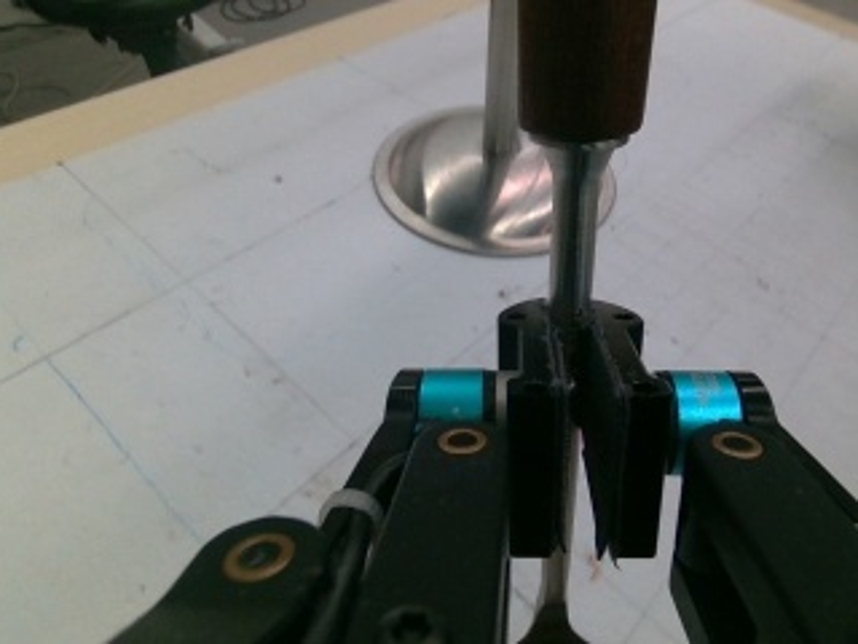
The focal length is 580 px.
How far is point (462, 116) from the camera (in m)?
0.385
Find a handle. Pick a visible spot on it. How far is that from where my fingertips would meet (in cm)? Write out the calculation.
Where the fingertips would meet: pixel (559, 360), depth: about 11.4 cm
Handle: pixel (585, 36), depth: about 8.1 cm
Forward = object depth - fingertip depth = 8.1 - 11.4 = -3.3 cm
Right of the fingertips: about 0.1 cm
Down from the fingertips: about -4.7 cm
Straight-line distance = sqrt(forward^2 + right^2 + down^2) = sqrt((-3.3)^2 + 0.1^2 + (-4.7)^2) = 5.7 cm
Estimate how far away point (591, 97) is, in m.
0.085
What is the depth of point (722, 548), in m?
0.061
